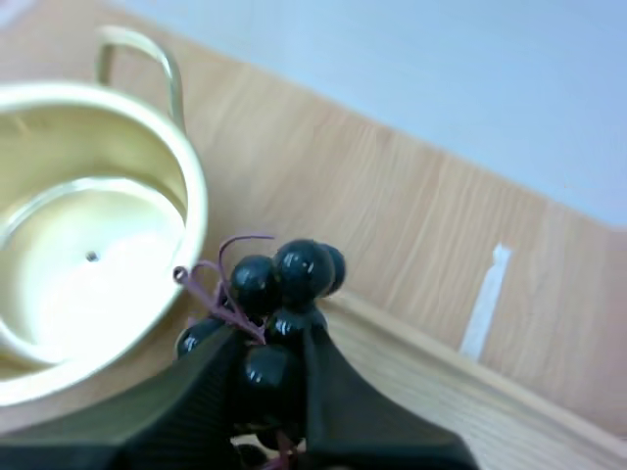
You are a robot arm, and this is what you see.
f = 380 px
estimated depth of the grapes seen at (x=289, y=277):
11.6 cm
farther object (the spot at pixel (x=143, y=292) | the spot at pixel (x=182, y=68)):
the spot at pixel (x=182, y=68)
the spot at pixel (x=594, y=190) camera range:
27.7 cm
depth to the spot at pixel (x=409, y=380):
21.7 cm
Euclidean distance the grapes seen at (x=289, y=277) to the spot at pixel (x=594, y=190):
27.1 cm
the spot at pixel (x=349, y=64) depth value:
32.1 cm
